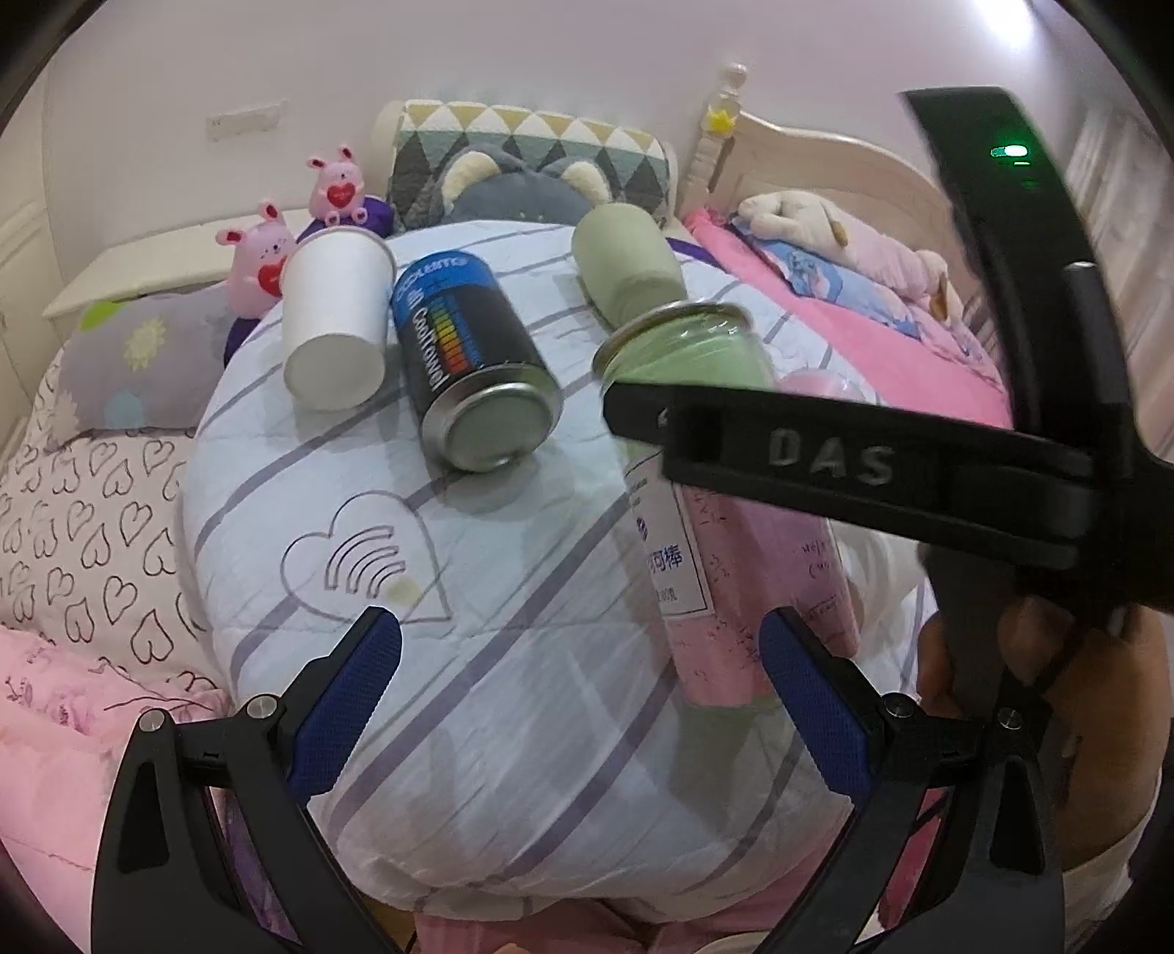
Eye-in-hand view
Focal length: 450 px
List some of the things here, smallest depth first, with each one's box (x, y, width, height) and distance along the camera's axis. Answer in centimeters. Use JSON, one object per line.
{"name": "black can", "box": [391, 250, 172, 222], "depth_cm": 16.9}
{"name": "white paper cup", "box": [280, 226, 116, 185], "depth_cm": 18.5}
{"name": "light green cup", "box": [572, 203, 115, 126], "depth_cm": 28.4}
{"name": "pink bunny figurine", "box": [216, 200, 79, 118], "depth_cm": 39.3}
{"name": "pink bunny figurine", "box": [307, 145, 61, 82], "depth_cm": 62.1}
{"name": "gray plush toy", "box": [429, 148, 182, 77], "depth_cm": 75.6}
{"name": "yellow star", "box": [705, 109, 32, 27], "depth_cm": 86.5}
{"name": "triangle patterned cushion", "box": [387, 100, 288, 131], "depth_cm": 89.1}
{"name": "blue pillow", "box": [730, 219, 192, 122], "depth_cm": 93.9}
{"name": "white plush toy", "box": [738, 190, 225, 134], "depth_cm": 96.5}

